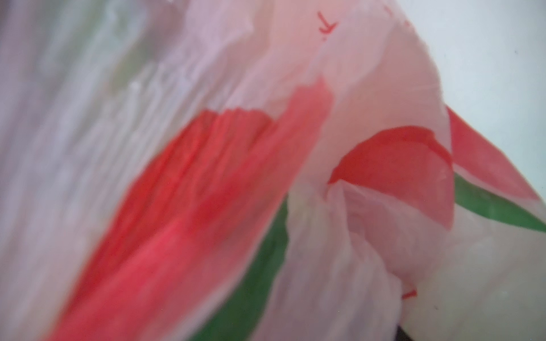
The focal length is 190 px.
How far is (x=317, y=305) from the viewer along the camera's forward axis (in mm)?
68

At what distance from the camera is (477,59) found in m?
0.196

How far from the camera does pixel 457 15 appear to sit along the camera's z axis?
19.0cm

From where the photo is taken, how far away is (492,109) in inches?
7.95

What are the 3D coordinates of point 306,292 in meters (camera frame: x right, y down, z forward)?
(0.011, 0.035, 0.058)

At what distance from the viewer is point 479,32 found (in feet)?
0.644

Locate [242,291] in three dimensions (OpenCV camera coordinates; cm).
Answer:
(-0.8, 3.2, 5.3)

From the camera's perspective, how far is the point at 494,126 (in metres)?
0.203

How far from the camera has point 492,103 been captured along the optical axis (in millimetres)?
202

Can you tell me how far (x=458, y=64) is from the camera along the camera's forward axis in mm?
191

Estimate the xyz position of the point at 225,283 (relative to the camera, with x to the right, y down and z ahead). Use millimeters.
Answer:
(-13, 31, 56)

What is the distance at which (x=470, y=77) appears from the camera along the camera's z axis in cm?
19.5
